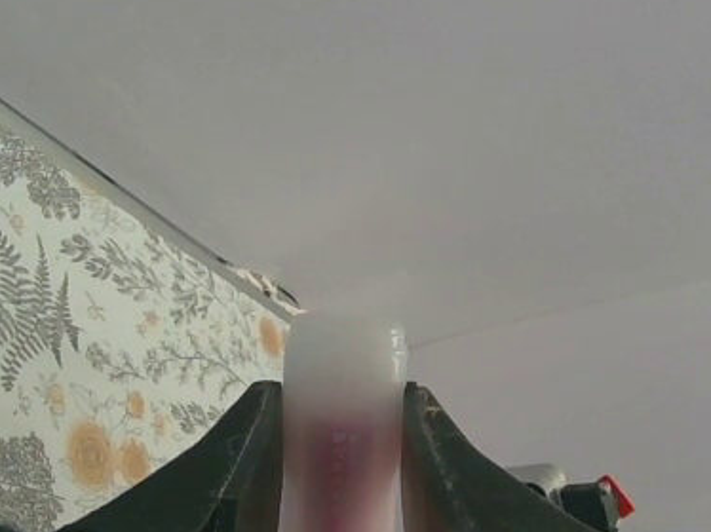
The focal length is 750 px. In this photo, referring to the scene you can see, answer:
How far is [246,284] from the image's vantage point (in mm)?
721

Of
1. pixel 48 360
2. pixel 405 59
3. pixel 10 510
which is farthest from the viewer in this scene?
pixel 405 59

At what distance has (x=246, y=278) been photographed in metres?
0.72

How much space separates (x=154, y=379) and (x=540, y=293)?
0.50 meters

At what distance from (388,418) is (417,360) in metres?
0.83

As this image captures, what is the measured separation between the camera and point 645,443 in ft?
2.71

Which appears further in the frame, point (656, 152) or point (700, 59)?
point (656, 152)

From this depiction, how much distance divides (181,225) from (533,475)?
412 mm

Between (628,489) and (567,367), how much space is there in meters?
0.15

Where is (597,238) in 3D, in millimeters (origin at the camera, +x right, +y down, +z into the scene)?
(242, -27, 750)

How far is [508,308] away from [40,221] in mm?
594

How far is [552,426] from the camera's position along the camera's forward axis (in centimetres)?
86.7

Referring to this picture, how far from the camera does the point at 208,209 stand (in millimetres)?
626

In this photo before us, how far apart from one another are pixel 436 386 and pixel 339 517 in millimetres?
810

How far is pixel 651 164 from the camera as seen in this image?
634mm

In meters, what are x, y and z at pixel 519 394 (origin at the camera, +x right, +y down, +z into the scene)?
(0.198, 0.155, 0.894)

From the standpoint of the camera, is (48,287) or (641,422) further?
(641,422)

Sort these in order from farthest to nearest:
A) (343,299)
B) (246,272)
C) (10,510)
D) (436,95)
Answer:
(343,299) → (246,272) → (436,95) → (10,510)

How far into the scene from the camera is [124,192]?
560 mm

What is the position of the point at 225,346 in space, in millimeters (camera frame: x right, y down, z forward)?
(-108, 67, 614)

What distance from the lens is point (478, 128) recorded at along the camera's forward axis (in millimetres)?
565

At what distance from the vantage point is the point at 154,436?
0.48 meters
